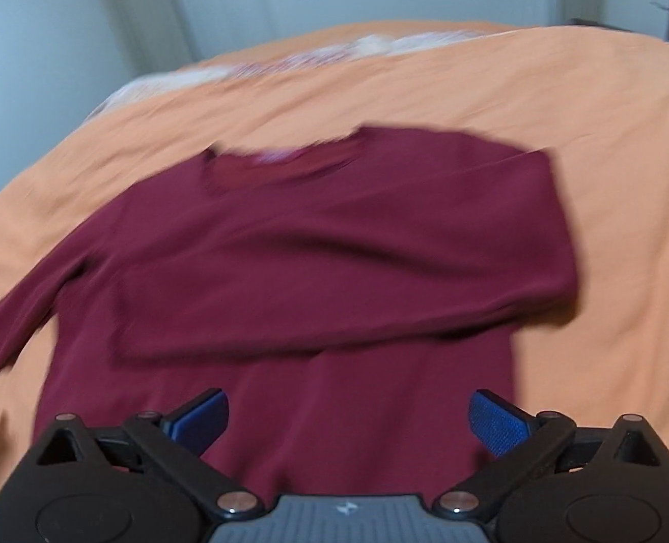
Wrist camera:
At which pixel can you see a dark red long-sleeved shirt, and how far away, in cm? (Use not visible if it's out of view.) <325, 254>, 25.7 cm
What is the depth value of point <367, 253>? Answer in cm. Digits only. 24.9
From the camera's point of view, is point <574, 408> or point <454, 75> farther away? point <454, 75>
